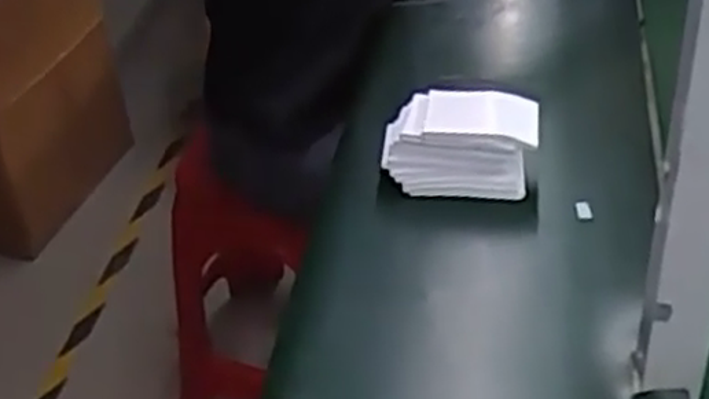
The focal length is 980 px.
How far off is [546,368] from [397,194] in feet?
0.71

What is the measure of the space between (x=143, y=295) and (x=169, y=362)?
154 mm

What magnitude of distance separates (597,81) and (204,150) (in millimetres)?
595

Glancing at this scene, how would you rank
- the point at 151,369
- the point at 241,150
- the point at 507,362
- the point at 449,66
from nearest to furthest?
the point at 507,362 < the point at 449,66 < the point at 241,150 < the point at 151,369

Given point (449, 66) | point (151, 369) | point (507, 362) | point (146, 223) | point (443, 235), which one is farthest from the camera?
point (146, 223)

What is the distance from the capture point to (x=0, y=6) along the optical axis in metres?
1.68

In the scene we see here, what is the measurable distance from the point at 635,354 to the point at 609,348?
0.02m

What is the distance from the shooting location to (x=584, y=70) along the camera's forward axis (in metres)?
1.04

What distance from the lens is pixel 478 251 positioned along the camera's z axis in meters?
0.86

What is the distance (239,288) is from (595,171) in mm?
941

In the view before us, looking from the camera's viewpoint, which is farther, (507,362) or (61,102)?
(61,102)

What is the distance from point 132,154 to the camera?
1.96 m

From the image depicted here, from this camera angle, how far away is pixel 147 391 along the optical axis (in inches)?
65.46

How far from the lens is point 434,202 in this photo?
898mm

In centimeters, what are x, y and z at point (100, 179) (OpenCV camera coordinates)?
(-51.2, -4.0, 195.1)

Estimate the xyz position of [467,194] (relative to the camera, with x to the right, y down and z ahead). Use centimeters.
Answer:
(10.2, -0.5, 89.7)

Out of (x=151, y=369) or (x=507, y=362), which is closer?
(x=507, y=362)

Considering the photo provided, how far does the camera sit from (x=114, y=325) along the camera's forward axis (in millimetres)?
1740

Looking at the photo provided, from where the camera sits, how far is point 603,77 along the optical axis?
3.279 ft

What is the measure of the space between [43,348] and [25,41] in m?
0.55

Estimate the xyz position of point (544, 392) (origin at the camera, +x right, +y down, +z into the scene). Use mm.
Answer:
(141, 143, 747)

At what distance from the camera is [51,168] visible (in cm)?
188.7
